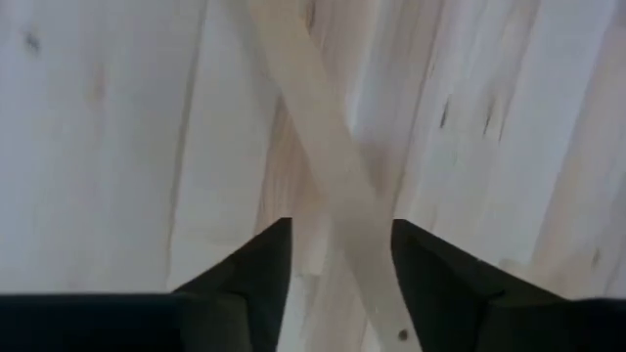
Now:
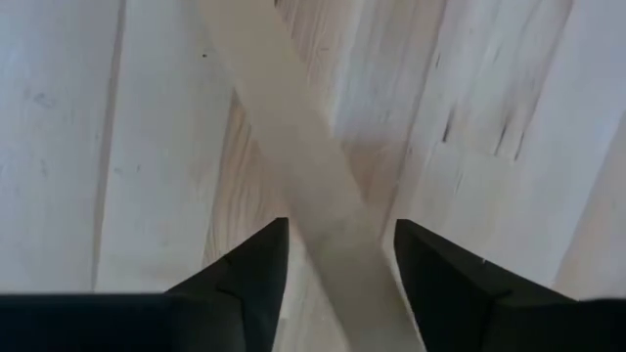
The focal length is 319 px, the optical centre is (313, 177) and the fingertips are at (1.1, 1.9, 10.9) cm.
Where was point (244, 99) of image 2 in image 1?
[286, 100]
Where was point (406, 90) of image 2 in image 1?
[410, 89]
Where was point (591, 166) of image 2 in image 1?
[559, 144]
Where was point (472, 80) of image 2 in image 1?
[462, 76]
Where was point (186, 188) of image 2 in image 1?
[241, 171]
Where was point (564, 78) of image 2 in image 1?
[534, 72]
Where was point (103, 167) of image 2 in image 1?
[178, 158]
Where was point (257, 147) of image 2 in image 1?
[297, 136]
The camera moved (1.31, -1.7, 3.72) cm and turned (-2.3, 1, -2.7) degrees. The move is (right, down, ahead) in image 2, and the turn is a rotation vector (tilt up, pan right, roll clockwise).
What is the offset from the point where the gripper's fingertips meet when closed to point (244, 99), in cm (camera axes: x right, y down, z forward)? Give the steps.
Match in image 1: (286, 100)
Lens distortion: small
With the camera's turn undone = (286, 100) rotated by (2.3, -1, 2.7) degrees = (284, 85)
Shift in x = 284 − 244 = 40 px
Pixels from centre = 284 − 313 = -29 px
Depth = (focal length × move right − pixels from centre × move ahead) / shift = (319 × 1.31 − (-29) × 3.72) / 40 = (417.89 − (-107.88)) / 40 = 525.77 / 40 = 13.1 cm
Right of the camera = (x − centre x) × depth / focal length = (244 − 313) × 13.1 / 319 = -2.8 cm
Down from the camera = (y − centre y) × depth / focal length = (99 − 177) × 13.1 / 319 = -3.2 cm
Offset = (right, down, depth) − fingertips = (-2.8, -3.2, 13.1) − (1.1, 1.9, 10.9) = (-3.9, -5.1, 2.2) cm
Between the fingers? no
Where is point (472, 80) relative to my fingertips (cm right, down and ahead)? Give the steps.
Match in image 1: (462, 76)
Lens distortion: small
With the camera's turn undone = (462, 76) rotated by (2.3, -1, 2.7) degrees = (462, 70)
Shift in x = 462 − 472 = -10 px
Pixels from centre = 462 − 313 = 149 px
Depth = (focal length × move right − pixels from centre × move ahead) / shift = (319 × 1.31 − 149 × 3.72) / (-10) = (417.89 − 554.28) / (-10) = -136.39 / (-10) = 13.6 cm
Right of the camera = (x − centre x) × depth / focal length = (472 − 313) × 13.6 / 319 = 6.8 cm
Down from the camera = (y − centre y) × depth / focal length = (80 − 177) × 13.6 / 319 = -4.1 cm
Offset = (right, down, depth) − fingertips = (6.8, -4.1, 13.6) − (1.1, 1.9, 10.9) = (5.7, -6.0, 2.7) cm
Between the fingers? no
